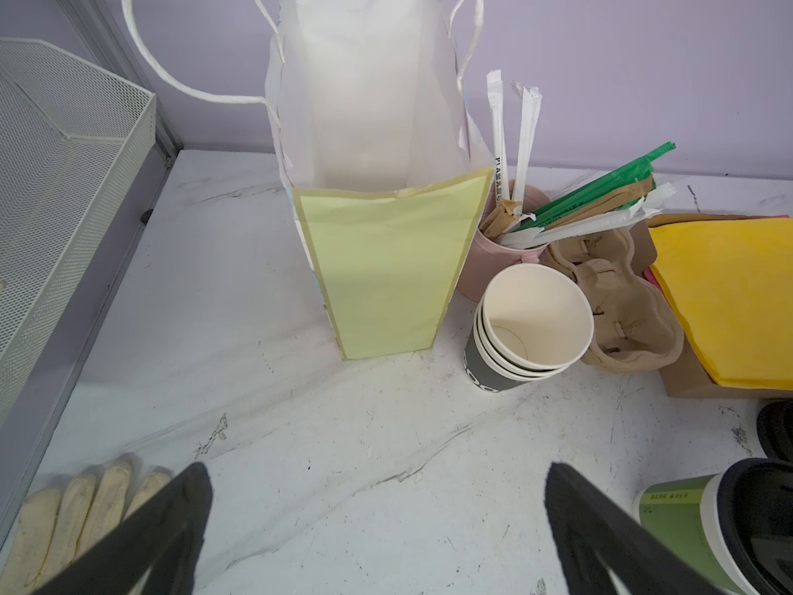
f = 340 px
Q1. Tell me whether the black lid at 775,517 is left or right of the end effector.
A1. Right

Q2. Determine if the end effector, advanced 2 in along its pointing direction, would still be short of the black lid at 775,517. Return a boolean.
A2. True

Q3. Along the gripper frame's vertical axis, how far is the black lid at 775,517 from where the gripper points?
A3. Down: 5.3 in

